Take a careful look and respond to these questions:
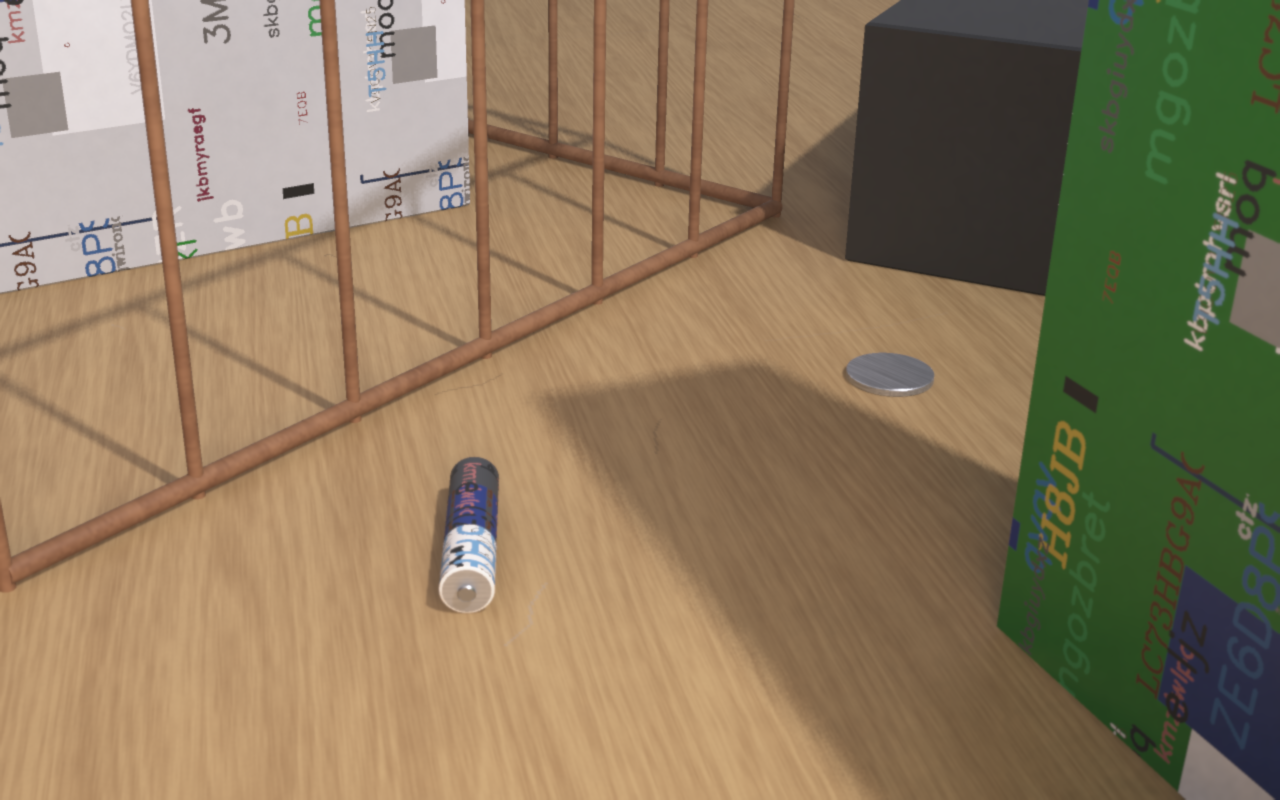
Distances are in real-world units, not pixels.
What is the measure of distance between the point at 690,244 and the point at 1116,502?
22.4cm

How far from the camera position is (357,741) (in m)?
0.268

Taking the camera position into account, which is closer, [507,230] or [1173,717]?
[1173,717]

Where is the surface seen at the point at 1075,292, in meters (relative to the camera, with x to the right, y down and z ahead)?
(0.072, -0.018, 0.263)

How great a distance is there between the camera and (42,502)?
0.337m

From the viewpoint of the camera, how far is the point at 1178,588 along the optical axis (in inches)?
9.91

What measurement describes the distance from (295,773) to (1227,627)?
15.0 centimetres

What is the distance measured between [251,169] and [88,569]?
7.06 inches

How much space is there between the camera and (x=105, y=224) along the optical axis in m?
0.444

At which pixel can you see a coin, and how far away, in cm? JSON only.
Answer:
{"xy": [890, 374], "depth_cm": 39.8}

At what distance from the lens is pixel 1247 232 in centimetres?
22.6

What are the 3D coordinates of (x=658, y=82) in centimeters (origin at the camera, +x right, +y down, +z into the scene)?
(0.6, -10.3, 51.5)

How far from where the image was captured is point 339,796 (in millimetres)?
256

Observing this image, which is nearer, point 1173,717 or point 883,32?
point 1173,717

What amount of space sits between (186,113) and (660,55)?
152mm

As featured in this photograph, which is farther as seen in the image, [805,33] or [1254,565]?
[805,33]

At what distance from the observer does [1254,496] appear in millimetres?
233

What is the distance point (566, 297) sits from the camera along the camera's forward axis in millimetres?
428
